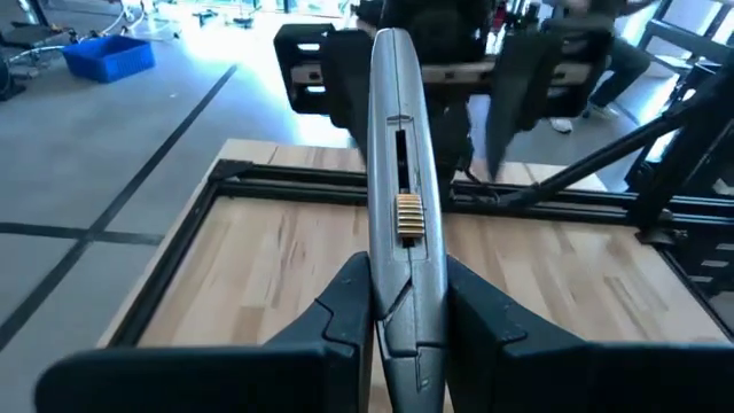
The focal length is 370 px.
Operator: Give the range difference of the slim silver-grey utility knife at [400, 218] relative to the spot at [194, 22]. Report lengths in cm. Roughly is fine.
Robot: approx. -506 cm
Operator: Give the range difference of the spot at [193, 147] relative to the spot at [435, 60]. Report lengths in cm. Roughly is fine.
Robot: approx. 253 cm
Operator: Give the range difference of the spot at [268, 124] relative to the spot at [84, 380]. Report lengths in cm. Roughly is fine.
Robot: approx. 307 cm
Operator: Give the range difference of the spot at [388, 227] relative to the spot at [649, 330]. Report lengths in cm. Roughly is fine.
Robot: approx. -39 cm
